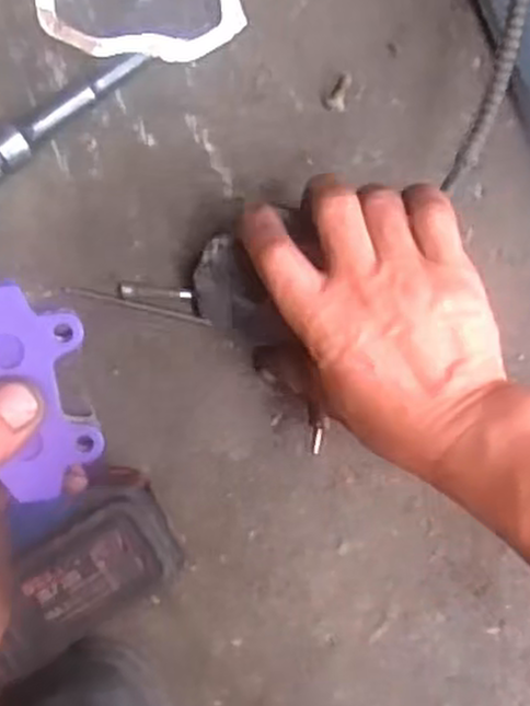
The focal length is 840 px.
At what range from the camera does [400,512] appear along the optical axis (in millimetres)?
489

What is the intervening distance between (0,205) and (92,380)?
0.10 meters

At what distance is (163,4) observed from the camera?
44.8 centimetres

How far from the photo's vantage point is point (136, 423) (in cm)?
46.1

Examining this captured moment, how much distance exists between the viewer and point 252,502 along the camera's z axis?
47.3cm

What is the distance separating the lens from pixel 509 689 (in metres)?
0.50

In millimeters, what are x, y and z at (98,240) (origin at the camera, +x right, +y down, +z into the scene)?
(-89, -59, 450)

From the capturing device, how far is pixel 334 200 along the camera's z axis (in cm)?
37.7

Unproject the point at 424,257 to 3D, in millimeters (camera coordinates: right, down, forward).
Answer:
(69, -41, 382)

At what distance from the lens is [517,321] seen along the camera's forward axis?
1.641ft

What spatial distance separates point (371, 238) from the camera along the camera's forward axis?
0.38 metres

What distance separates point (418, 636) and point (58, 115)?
1.150ft

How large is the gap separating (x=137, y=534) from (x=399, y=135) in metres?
0.26

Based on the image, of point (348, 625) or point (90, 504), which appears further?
point (348, 625)

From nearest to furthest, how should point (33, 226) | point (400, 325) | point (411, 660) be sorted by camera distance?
point (400, 325)
point (33, 226)
point (411, 660)

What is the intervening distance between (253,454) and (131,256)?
128mm

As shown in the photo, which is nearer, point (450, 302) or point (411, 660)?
point (450, 302)

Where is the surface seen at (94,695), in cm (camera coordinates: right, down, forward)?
(-8.8, 17.6, 41.3)

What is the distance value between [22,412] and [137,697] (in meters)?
0.22

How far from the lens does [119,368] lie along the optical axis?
45.7 cm

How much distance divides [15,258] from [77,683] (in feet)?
0.73

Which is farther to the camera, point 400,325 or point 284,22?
point 284,22

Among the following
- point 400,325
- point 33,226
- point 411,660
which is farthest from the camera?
point 411,660
